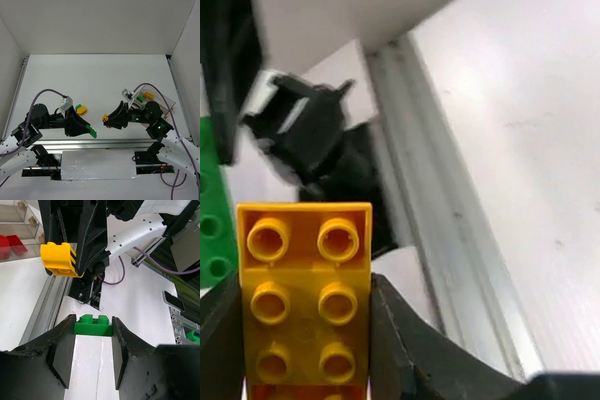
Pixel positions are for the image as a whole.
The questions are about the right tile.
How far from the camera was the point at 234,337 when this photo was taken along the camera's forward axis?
0.113 metres

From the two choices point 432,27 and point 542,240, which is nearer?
point 542,240

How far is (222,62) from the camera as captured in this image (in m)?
0.183

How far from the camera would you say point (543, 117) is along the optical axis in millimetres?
508

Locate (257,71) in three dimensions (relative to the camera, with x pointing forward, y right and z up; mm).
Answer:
(231, -63, 57)

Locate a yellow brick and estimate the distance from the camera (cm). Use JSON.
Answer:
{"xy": [302, 317], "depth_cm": 12.5}

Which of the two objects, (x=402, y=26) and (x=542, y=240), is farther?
(x=402, y=26)

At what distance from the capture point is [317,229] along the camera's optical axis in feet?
0.403

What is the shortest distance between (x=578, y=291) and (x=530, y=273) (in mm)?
40

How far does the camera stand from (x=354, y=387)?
5.16 inches

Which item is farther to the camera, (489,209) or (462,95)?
(462,95)

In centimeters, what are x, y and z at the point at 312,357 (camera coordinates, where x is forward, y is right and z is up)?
(12.7, -2.1, -3.9)

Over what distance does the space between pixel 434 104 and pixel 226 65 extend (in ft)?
1.442

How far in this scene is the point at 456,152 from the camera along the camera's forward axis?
54.5 centimetres

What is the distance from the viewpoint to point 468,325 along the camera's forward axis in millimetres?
433

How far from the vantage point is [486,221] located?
477 mm

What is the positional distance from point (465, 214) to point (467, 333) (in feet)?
0.372

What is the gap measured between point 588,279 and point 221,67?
31.0 cm
